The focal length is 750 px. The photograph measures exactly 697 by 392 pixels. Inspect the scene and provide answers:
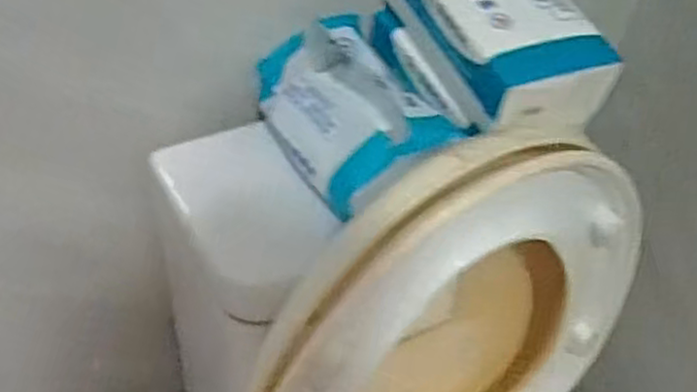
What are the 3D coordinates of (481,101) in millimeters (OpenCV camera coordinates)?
(85, -60, 473)

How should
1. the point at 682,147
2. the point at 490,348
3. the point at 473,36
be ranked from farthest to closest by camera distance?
the point at 682,147 > the point at 490,348 > the point at 473,36

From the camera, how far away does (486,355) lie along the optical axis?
2.256 feet

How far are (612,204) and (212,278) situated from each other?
0.280 m

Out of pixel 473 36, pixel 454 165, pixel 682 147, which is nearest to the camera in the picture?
pixel 454 165

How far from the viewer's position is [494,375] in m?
0.722

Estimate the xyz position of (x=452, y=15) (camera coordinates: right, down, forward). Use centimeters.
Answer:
(6.8, -11.8, 48.5)

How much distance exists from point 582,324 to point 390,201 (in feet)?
1.073

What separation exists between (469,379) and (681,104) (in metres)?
0.448

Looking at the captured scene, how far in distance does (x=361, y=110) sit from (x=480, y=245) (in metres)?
0.116

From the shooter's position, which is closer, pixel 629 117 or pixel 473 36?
pixel 473 36

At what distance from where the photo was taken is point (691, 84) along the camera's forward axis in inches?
34.81

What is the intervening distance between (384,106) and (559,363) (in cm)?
33.7

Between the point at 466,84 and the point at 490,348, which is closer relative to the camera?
the point at 466,84

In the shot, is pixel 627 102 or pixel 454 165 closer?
pixel 454 165

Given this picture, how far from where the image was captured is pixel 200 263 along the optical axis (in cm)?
51.4

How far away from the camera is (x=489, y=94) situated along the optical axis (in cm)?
46.4

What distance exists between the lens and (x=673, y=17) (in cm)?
87.9

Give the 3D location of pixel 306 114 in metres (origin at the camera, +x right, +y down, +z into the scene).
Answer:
(-0.028, -0.054, 0.497)

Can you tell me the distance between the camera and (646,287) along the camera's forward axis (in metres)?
0.989

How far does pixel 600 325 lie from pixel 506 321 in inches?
3.19

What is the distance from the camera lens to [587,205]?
50.3 centimetres

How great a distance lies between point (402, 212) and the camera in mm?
400
